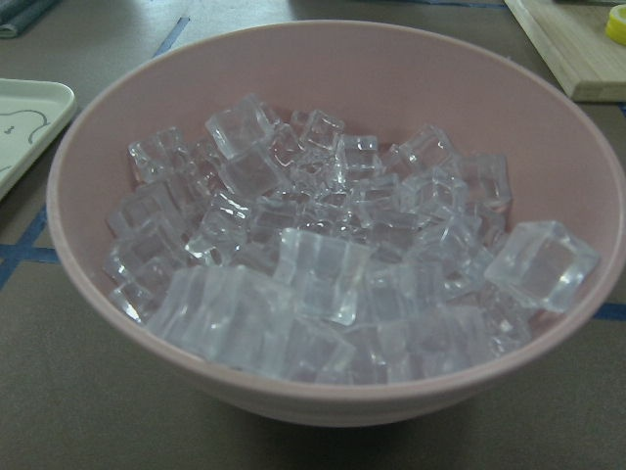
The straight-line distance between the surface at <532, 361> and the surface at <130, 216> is 14.0 centimetres.
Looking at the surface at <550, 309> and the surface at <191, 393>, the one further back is the surface at <191, 393>.
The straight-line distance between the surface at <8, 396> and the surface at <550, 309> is 22.1 centimetres.
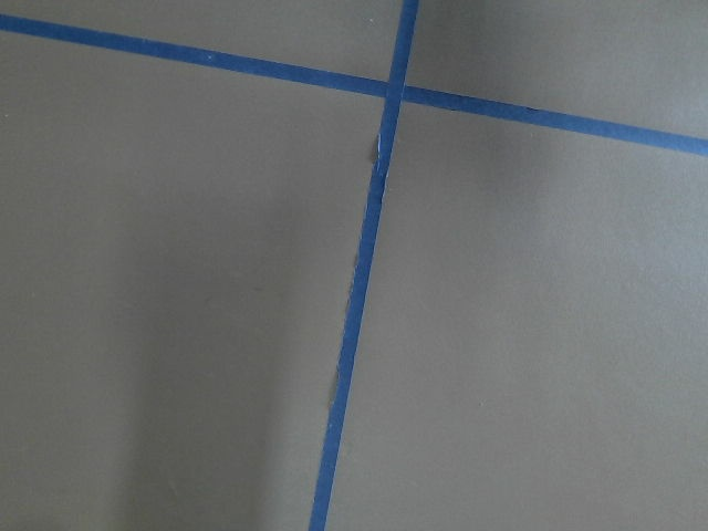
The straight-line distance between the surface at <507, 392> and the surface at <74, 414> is 27.5 centimetres.
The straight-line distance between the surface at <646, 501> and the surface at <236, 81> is 37.7 centimetres.
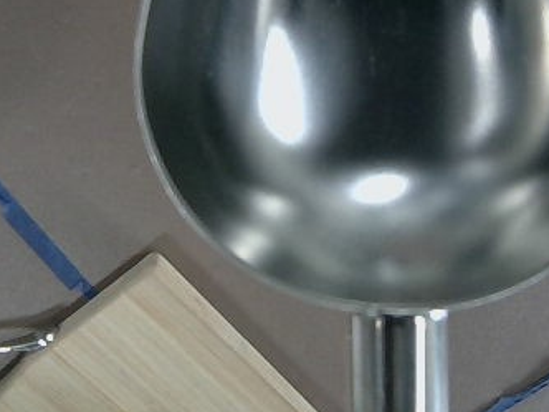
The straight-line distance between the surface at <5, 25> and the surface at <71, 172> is 7.2 centimetres.
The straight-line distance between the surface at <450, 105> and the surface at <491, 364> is 33.9 centimetres.
